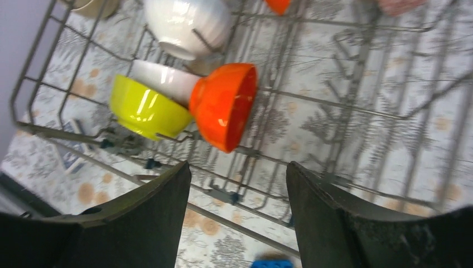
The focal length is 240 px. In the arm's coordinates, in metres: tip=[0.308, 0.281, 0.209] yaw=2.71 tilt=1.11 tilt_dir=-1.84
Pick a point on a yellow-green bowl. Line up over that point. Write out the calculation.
Yellow-green bowl: pixel (150, 114)
Going straight down, the gripper lands at: (284, 178)
Error right in the picture ≈ -0.135 m
Error up in the picture ≈ 0.071 m
Picture right, in the arm's axes = (cos(yaw), sin(yaw)) = (cos(2.71), sin(2.71)) = (-0.908, 0.418)
Picture up, in the arm's axes = (-sin(yaw), cos(yaw)) = (-0.418, -0.908)
Move = error right × picture right + error up × picture up = -0.135 × (-0.908, 0.418) + 0.071 × (-0.418, -0.908) = (0.093, -0.121) m
Goal = tip + move = (0.308, 0.281) + (0.093, -0.121) = (0.401, 0.160) m
Distance to move = √(0.093² + (-0.121)²) = 0.153 m
Lined up before moving (within 0.02 m)? 0.153 ≥ 0.02, so no
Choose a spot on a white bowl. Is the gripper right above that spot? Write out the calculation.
White bowl: pixel (174, 16)
Going straight down, the gripper lands at: (284, 178)
Error right in the picture ≈ -0.101 m
Error up in the picture ≈ 0.184 m
Picture right, in the arm's axes = (cos(yaw), sin(yaw)) = (cos(2.71), sin(2.71)) = (-0.908, 0.418)
Picture up, in the arm's axes = (-sin(yaw), cos(yaw)) = (-0.418, -0.908)
Move = error right × picture right + error up × picture up = -0.101 × (-0.908, 0.418) + 0.184 × (-0.418, -0.908) = (0.015, -0.209) m
Goal = tip + move = (0.308, 0.281) + (0.015, -0.209) = (0.323, 0.072) m
Distance to move = √(0.015² + (-0.209)²) = 0.210 m
Lined up (within 0.02 m)? 0.210 ≥ 0.02, so no
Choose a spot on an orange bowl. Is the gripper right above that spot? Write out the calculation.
Orange bowl: pixel (222, 97)
Going straight down, the gripper lands at: (284, 178)
Error right in the picture ≈ -0.041 m
Error up in the picture ≈ 0.077 m
Picture right, in the arm's axes = (cos(yaw), sin(yaw)) = (cos(2.71), sin(2.71)) = (-0.908, 0.418)
Picture up, in the arm's axes = (-sin(yaw), cos(yaw)) = (-0.418, -0.908)
Move = error right × picture right + error up × picture up = -0.041 × (-0.908, 0.418) + 0.077 × (-0.418, -0.908) = (0.005, -0.087) m
Goal = tip + move = (0.308, 0.281) + (0.005, -0.087) = (0.313, 0.194) m
Distance to move = √(0.005² + (-0.087)²) = 0.087 m
Lined up (within 0.02 m)? 0.087 ≥ 0.02, so no
